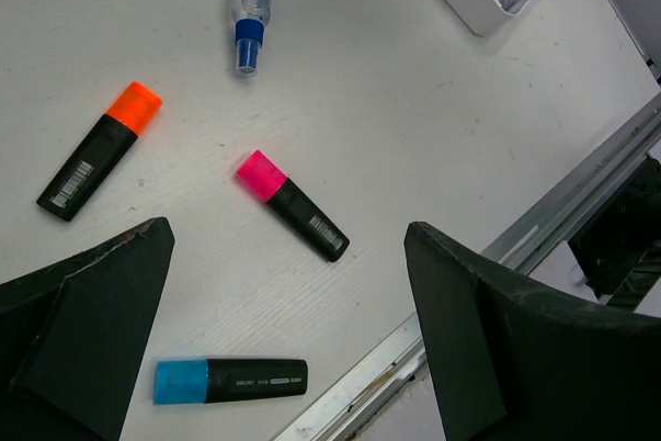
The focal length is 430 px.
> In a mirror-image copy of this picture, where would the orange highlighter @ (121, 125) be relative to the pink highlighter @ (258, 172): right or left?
right
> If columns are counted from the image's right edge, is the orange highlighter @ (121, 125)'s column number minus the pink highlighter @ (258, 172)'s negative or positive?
positive
